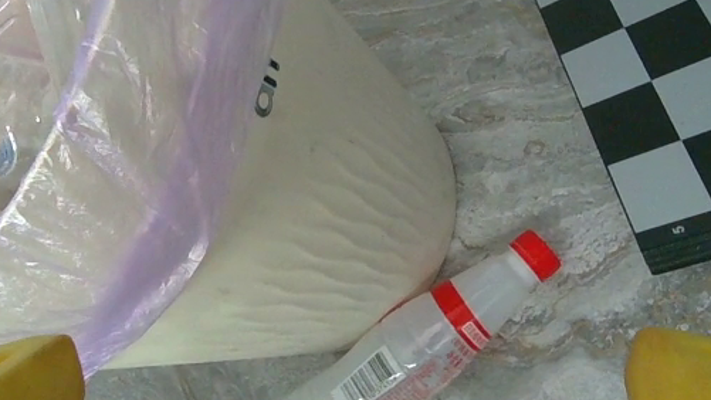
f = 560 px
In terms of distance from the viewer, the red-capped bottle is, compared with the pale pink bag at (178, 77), farther.
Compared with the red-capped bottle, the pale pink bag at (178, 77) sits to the left in the photo.
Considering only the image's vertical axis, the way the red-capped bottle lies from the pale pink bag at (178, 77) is down.
